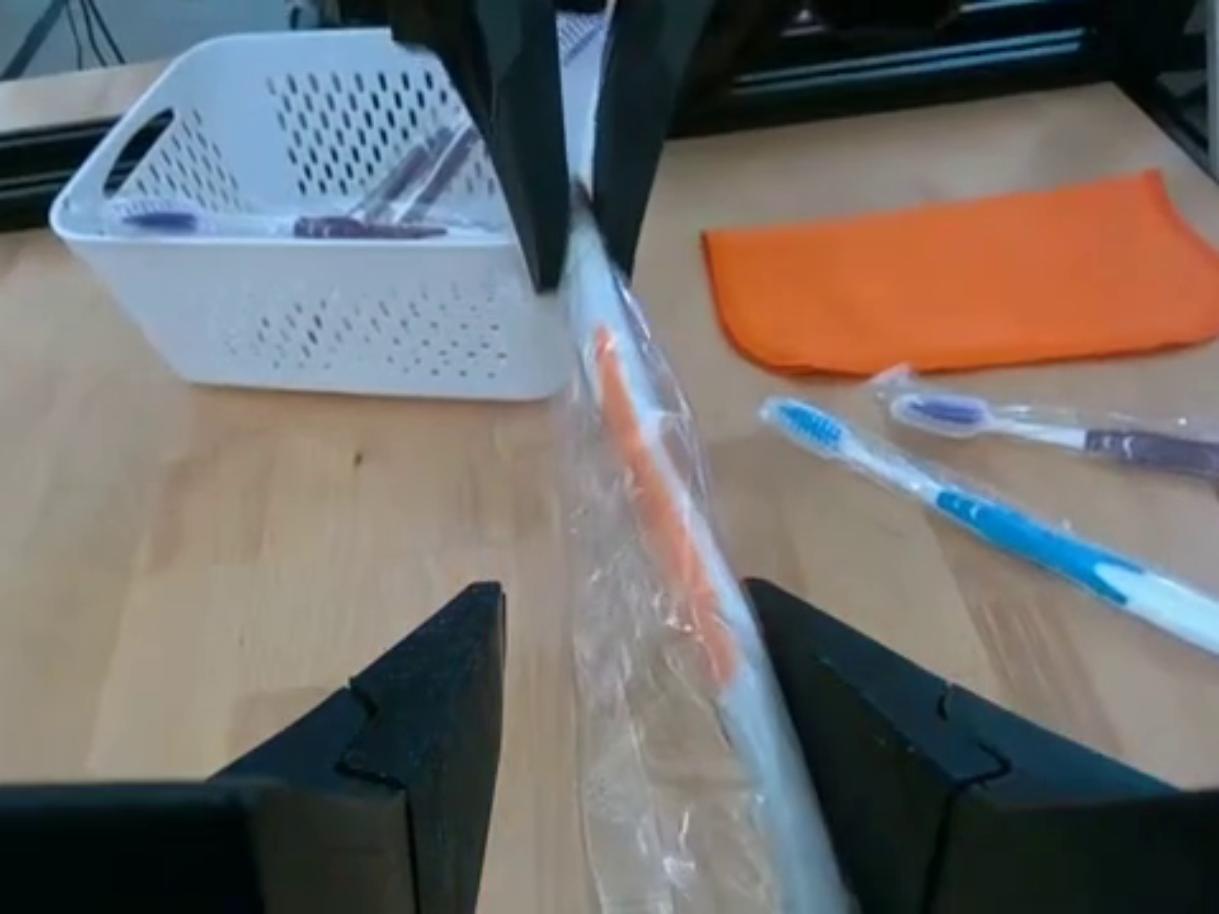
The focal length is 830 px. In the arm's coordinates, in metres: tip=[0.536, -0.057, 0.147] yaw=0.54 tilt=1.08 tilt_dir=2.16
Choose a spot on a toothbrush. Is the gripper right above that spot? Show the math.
Toothbrush: at (1151, 595)
Spot straight below the gripper: (628, 896)
Offset right in the image ≈ 0.163 m
Offset up in the image ≈ 0.075 m
Image right, in the arm's axes = (cos(yaw), sin(yaw)) = (cos(0.54), sin(0.54)) = (0.858, 0.514)
Image up, in the arm's axes = (-sin(yaw), cos(yaw)) = (-0.514, 0.858)
Move = offset right × image right + offset up × image up = 0.163 × (0.858, 0.514) + 0.075 × (-0.514, 0.858) = (0.101, 0.148) m
New position = tip + move = (0.536, -0.057) + (0.101, 0.148) = (0.637, 0.091) m
Distance to move = √(0.101² + 0.148²) = 0.179 m
Lined up (within 0.02 m)? 0.179 ≥ 0.02, so no
